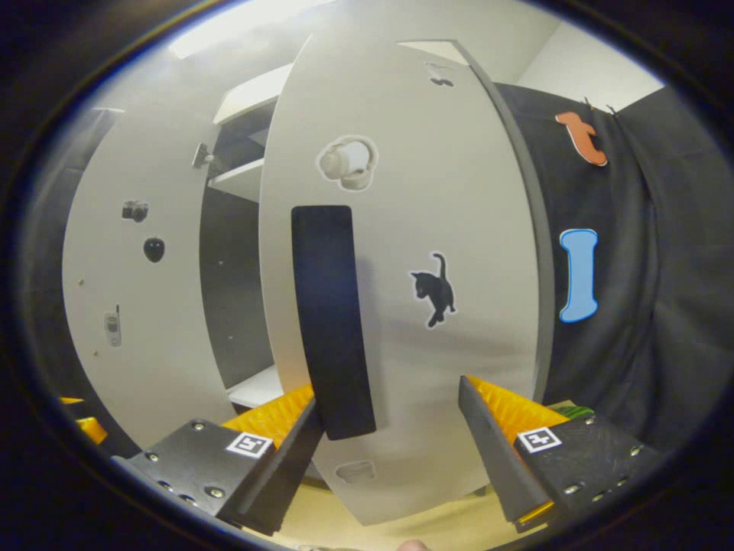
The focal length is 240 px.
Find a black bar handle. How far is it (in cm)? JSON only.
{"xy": [326, 321], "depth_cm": 11.4}
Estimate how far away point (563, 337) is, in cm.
54.4
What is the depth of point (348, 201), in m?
0.14
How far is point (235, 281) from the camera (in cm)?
40.7
